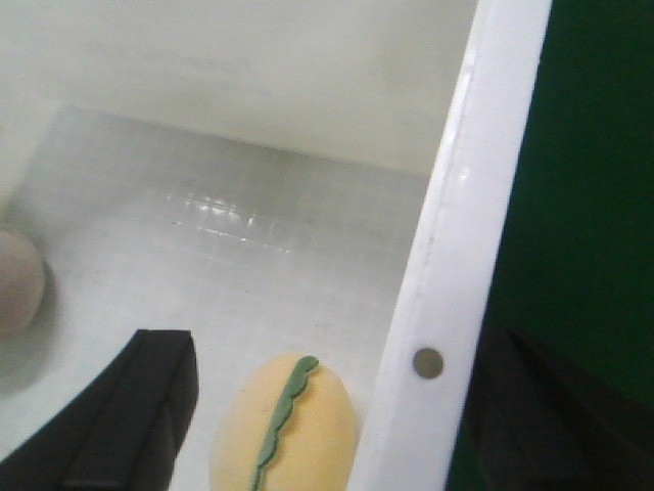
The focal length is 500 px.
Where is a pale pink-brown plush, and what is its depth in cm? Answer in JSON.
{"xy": [15, 281], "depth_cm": 33.7}
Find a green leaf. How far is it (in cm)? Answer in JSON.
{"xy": [270, 443], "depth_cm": 25.6}
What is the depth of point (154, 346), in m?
0.101
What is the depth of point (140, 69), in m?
0.321
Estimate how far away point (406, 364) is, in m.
0.106
